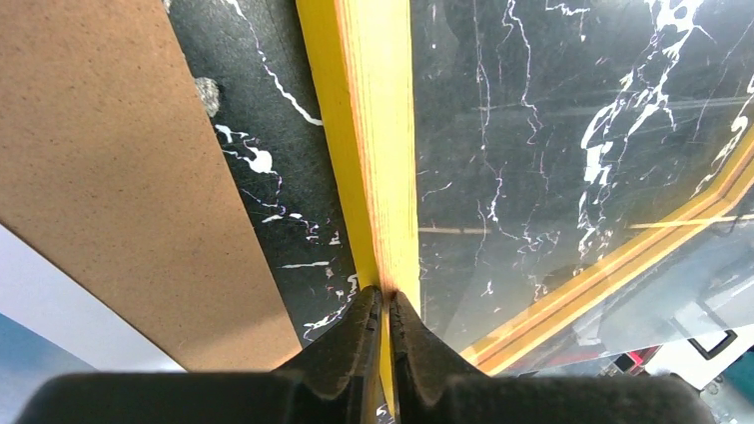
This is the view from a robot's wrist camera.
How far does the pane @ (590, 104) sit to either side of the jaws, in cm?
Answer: 8 centimetres to the right or so.
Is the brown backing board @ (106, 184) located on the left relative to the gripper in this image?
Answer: Yes.
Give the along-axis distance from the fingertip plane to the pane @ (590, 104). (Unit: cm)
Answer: Roughly 7 centimetres ahead of the tips.
